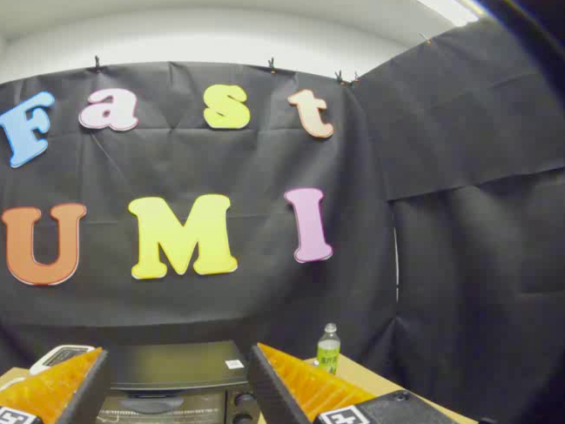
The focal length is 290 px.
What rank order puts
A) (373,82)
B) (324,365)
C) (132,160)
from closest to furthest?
(324,365) → (132,160) → (373,82)

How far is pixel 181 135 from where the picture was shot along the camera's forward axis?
38.66 inches

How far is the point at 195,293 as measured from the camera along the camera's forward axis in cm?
78.4

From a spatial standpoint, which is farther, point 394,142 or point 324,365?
point 394,142

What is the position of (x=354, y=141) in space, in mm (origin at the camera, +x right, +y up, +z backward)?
(351, 365, -1254)

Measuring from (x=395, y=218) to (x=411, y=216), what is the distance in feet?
0.27

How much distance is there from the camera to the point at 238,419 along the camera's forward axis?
1.188ft

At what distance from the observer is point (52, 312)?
22.82 inches

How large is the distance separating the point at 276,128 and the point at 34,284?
1108mm

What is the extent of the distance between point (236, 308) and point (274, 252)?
0.798ft

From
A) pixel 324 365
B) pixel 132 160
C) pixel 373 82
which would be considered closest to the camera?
pixel 324 365

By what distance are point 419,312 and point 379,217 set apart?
463 millimetres

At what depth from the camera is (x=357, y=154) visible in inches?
48.48

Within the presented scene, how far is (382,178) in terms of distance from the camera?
1.24 m

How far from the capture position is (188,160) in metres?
0.96

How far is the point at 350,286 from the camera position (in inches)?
40.51

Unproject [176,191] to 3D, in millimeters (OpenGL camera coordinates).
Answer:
(-349, 82, -904)

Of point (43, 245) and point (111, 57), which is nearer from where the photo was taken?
point (43, 245)

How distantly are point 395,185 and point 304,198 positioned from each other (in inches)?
17.81

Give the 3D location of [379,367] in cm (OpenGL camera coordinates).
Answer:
(48.0, -70.1, -99.9)

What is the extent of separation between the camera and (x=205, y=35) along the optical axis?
1.27m

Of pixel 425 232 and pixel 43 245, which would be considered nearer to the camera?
pixel 43 245

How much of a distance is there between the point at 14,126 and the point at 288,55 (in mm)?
1433
